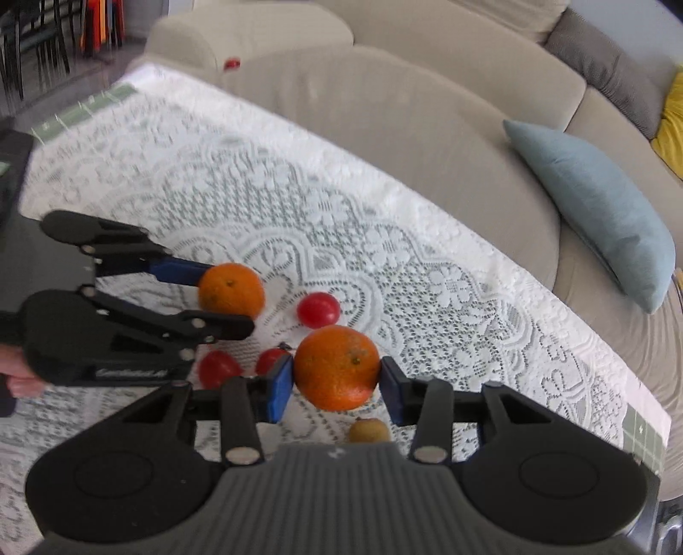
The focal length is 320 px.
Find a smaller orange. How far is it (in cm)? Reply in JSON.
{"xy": [231, 287], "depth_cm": 19.7}
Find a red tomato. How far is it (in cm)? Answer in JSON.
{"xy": [319, 309], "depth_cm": 23.7}
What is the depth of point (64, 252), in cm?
13.3
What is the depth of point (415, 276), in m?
0.308
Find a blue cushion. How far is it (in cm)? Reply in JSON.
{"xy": [598, 201], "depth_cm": 40.2}
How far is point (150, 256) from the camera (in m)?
0.184
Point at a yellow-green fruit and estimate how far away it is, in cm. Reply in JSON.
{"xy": [366, 430], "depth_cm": 19.8}
